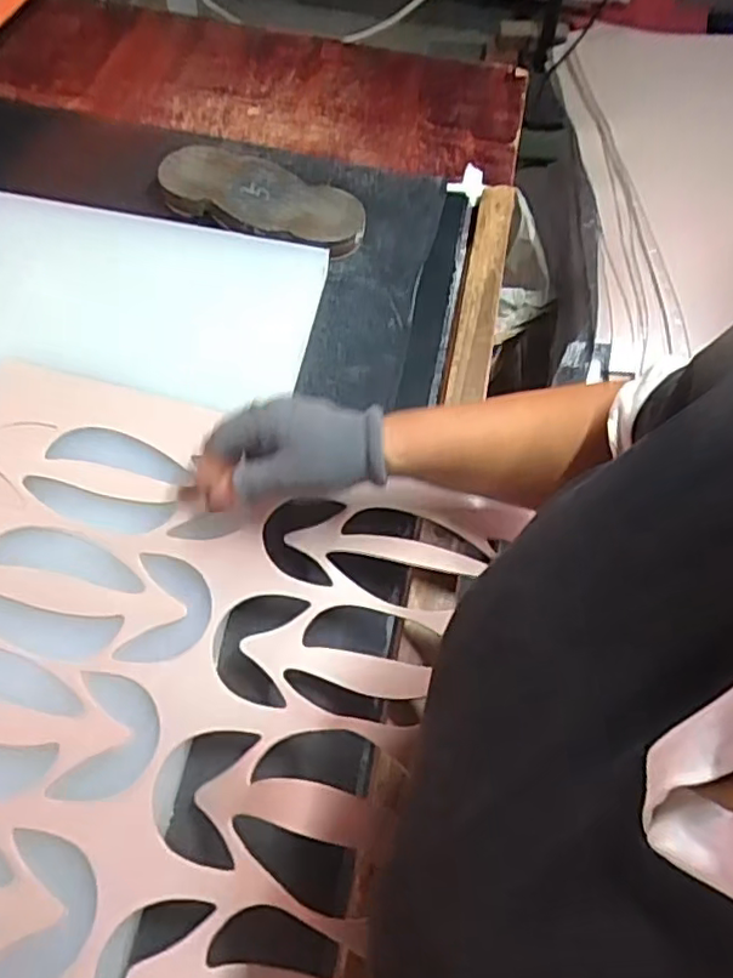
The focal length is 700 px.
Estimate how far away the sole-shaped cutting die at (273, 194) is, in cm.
68.4
